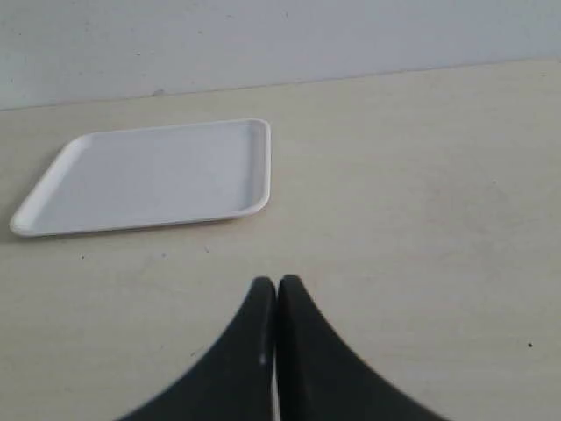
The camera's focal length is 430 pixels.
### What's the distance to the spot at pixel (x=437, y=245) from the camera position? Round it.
Looks like 37cm.

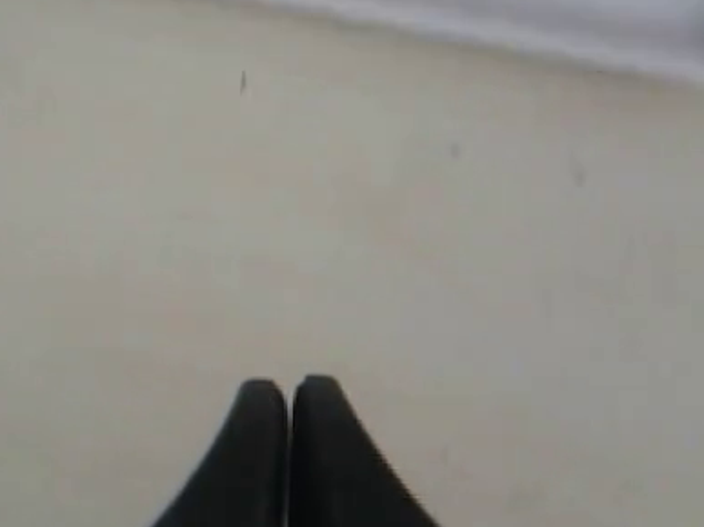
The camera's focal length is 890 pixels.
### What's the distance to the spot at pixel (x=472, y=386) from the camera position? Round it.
Looks like 31cm.

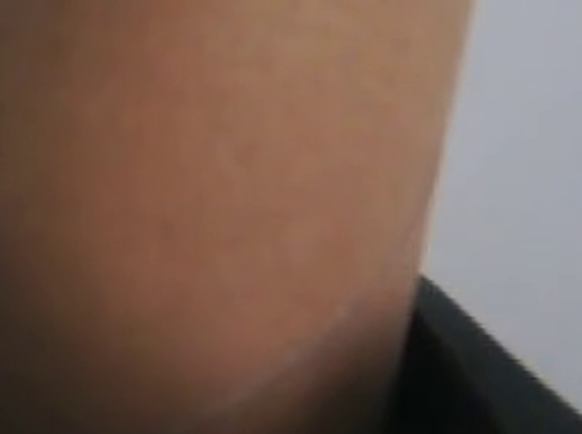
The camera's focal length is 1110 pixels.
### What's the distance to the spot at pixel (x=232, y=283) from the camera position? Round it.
Looks like 8cm.

